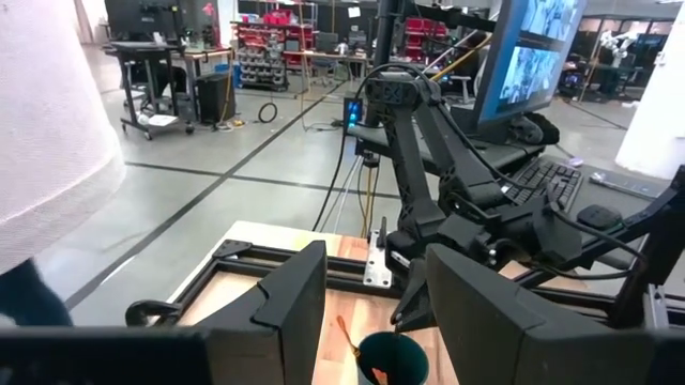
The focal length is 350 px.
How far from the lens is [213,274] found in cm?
65.1

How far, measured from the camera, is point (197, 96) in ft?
13.750

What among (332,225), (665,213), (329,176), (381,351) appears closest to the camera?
(381,351)

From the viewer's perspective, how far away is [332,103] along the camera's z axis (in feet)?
18.079

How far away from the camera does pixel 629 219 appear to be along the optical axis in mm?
514

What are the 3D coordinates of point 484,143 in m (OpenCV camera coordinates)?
(0.392, -0.147, 0.978)

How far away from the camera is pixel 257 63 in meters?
5.303

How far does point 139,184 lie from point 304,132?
6.814 ft

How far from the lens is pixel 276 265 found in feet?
2.202

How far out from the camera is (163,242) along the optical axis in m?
2.199

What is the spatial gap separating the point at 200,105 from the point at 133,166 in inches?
53.21

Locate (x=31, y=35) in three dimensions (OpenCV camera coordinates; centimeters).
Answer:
(-10.8, -5.5, 11.8)

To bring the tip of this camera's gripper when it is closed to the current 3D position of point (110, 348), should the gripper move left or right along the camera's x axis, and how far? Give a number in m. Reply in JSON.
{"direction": "left", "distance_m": 0.034}

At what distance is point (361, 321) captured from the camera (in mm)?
582

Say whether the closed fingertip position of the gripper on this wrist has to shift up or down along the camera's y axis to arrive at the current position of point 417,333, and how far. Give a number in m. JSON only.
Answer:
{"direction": "down", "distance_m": 0.207}

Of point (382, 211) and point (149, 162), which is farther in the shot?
point (149, 162)

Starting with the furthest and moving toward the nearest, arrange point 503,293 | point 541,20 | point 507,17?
point 541,20 > point 507,17 > point 503,293

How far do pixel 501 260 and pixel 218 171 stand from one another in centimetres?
307.7

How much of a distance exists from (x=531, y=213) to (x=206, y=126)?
4510 mm

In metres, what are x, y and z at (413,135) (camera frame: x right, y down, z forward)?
(0.115, -0.103, 0.588)

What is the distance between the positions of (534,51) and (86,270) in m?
2.329

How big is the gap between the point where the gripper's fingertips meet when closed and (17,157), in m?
0.119

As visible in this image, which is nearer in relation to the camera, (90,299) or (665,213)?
(665,213)

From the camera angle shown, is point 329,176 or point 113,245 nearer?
point 113,245

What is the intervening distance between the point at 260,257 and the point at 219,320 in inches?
26.19

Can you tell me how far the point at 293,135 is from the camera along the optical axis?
4263 millimetres

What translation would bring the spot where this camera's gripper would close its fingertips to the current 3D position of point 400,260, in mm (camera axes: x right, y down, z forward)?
(65, 69, 364)
